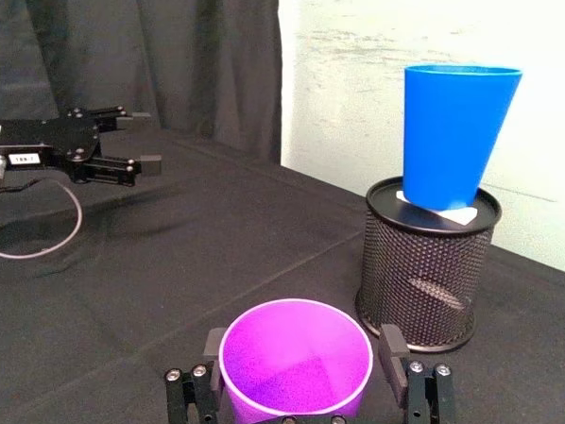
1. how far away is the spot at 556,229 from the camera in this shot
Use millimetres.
606 mm from the camera.
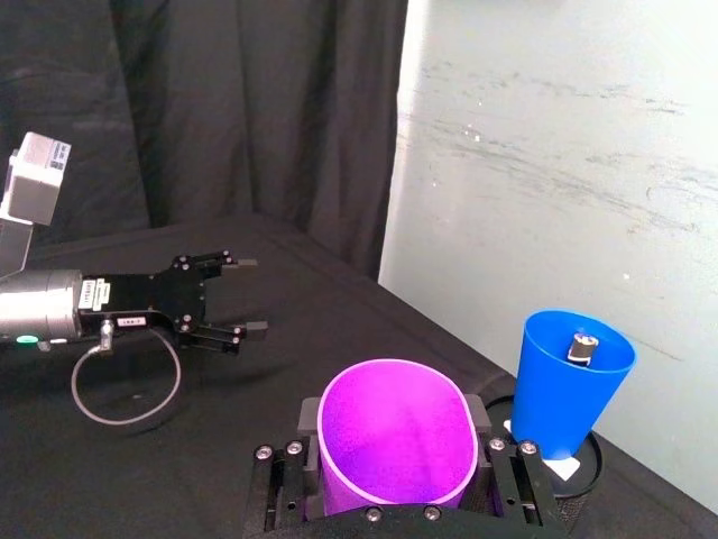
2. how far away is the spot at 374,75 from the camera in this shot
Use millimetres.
852 mm from the camera.
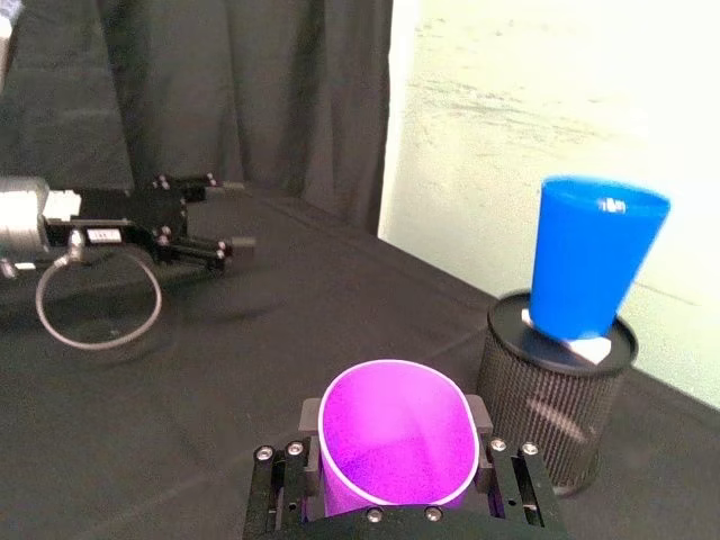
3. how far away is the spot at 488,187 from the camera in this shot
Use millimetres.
812 mm from the camera.
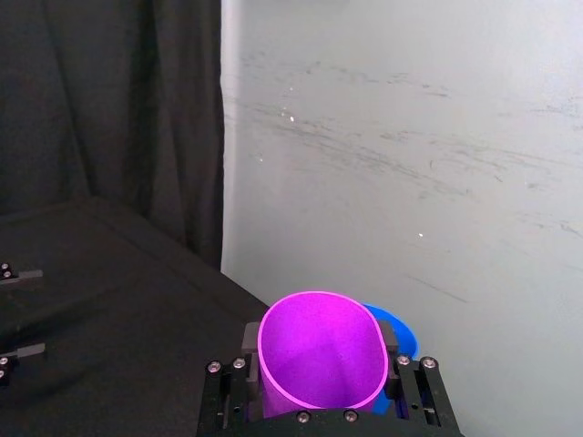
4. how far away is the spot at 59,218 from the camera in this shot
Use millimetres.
671 mm from the camera.
